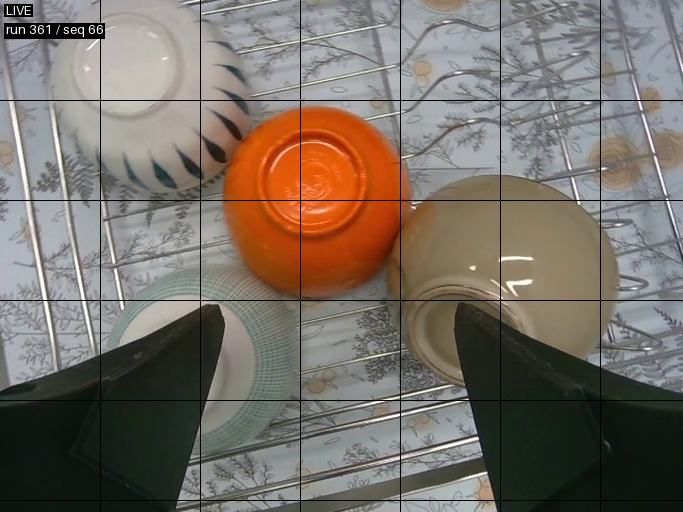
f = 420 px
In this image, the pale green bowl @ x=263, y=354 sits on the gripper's left.
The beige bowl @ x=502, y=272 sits 70 mm from the gripper's fingertips.
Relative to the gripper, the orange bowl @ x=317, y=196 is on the left.
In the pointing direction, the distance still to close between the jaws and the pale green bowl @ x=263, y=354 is 21 mm.
